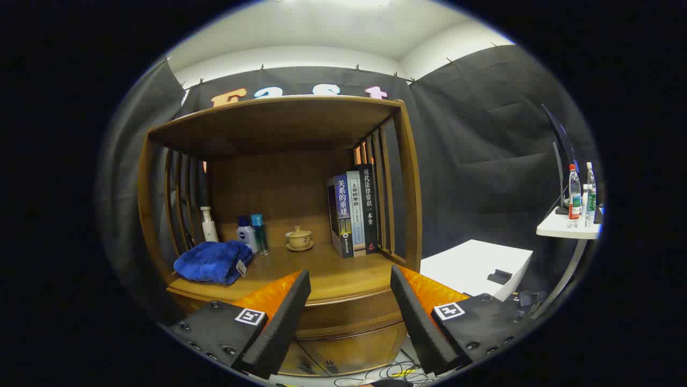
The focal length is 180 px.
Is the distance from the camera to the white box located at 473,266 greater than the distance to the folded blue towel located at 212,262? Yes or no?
Yes

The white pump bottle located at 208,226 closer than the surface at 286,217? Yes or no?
Yes

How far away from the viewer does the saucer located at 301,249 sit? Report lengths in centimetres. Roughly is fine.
From the lens, the saucer located at 301,249 is about 52 centimetres away.

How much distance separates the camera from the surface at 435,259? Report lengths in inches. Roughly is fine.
In camera coordinates, the surface at 435,259 has a depth of 25 inches.

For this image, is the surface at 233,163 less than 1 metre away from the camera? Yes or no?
Yes

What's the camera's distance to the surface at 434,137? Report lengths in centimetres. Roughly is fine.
The surface at 434,137 sits 113 centimetres from the camera.

